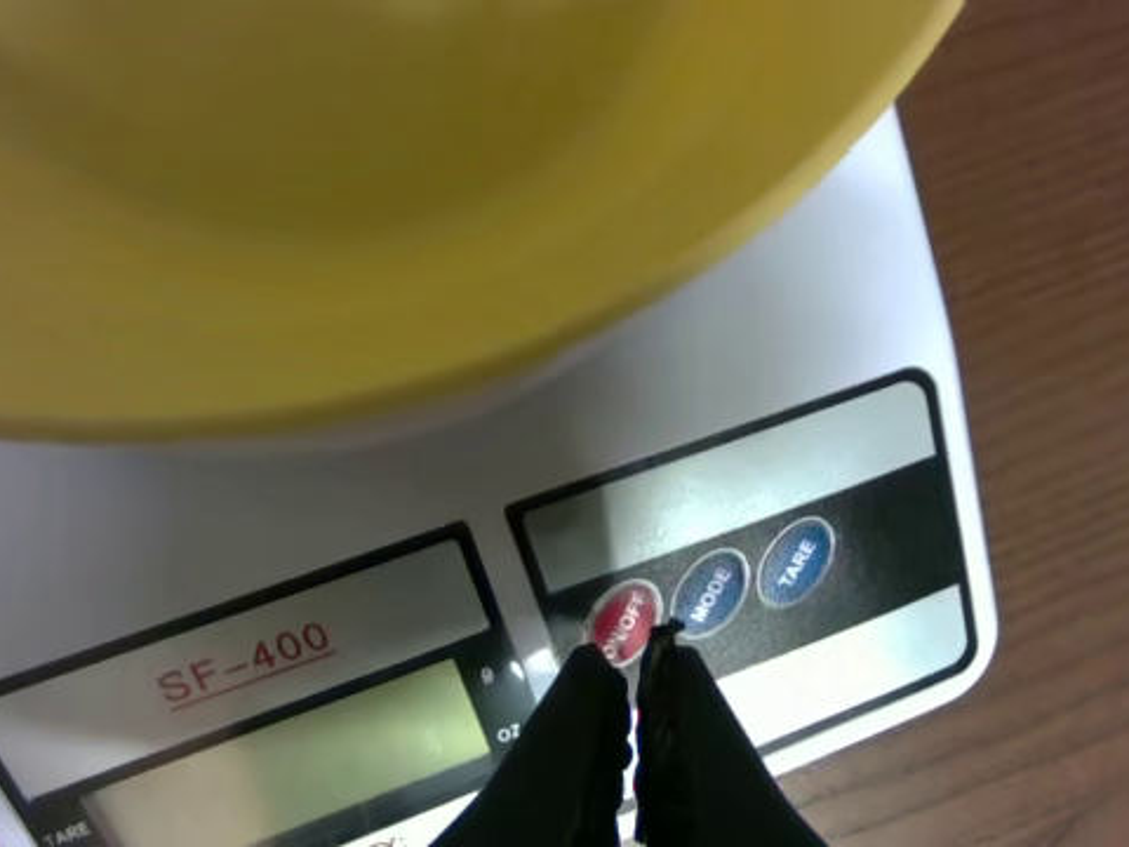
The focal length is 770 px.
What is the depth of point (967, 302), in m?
0.142
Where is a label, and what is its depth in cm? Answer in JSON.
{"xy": [803, 551], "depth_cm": 11.9}
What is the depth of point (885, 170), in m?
0.113
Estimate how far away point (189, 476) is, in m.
0.098
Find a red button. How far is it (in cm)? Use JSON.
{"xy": [629, 608], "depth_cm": 11.5}
